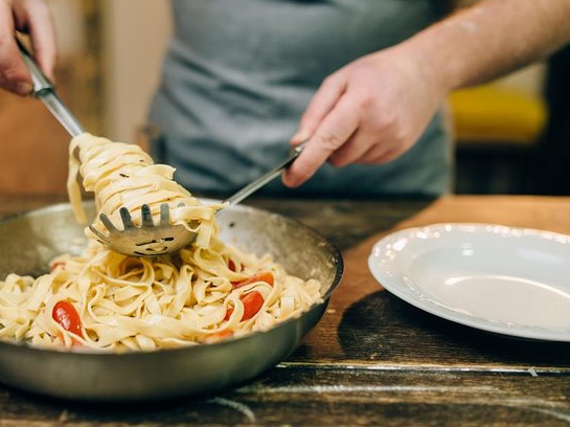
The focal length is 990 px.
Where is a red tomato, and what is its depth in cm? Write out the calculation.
Pixel: (249, 306)
Opposite edges: (226, 320), (263, 297)
Size in pixels = √((263 − 226)² + (320 − 297)²) = 44 px
Actual size ≈ 3.0 cm
Distance from the camera = focal length × actual size / size in pixels = 990 × 3.0 / 44 = 67.5 cm
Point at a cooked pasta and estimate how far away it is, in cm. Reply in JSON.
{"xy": [142, 285], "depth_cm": 71.0}
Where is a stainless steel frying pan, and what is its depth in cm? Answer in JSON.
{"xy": [100, 367], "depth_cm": 55.4}
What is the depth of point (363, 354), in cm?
65.0
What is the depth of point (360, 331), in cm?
68.2
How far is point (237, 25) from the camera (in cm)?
103.1
